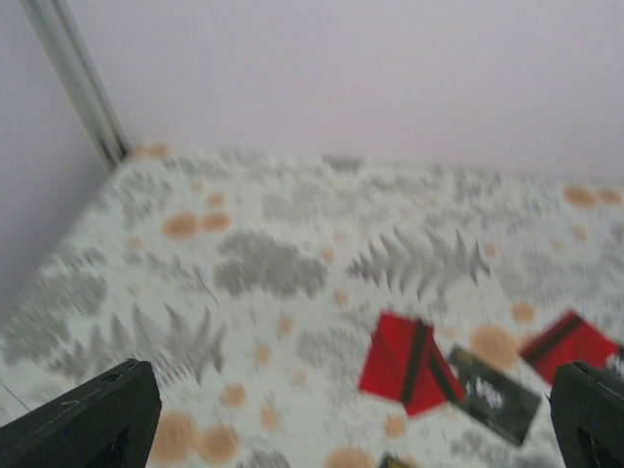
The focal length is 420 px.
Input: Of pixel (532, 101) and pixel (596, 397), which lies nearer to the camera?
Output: Pixel (596, 397)
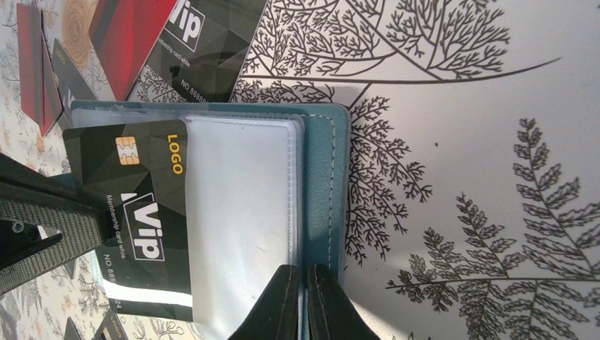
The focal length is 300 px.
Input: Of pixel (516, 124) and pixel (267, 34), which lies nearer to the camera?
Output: Pixel (516, 124)
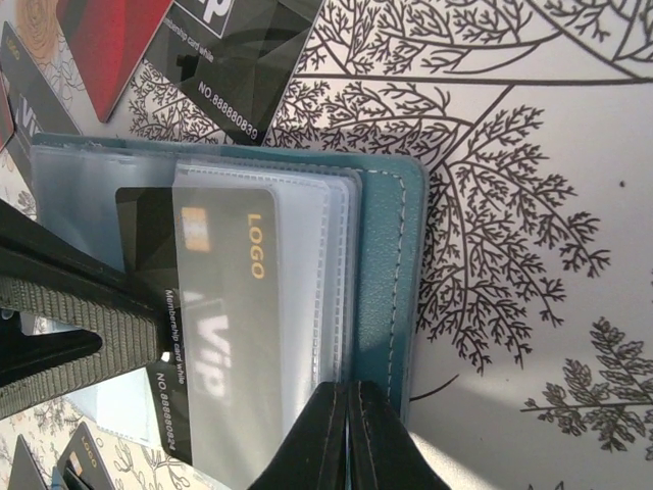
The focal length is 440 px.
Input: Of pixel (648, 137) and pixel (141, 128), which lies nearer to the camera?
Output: Pixel (648, 137)
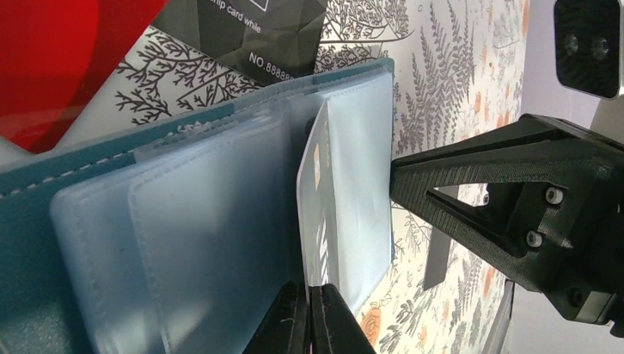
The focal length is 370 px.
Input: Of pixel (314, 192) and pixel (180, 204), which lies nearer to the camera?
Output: Pixel (180, 204)
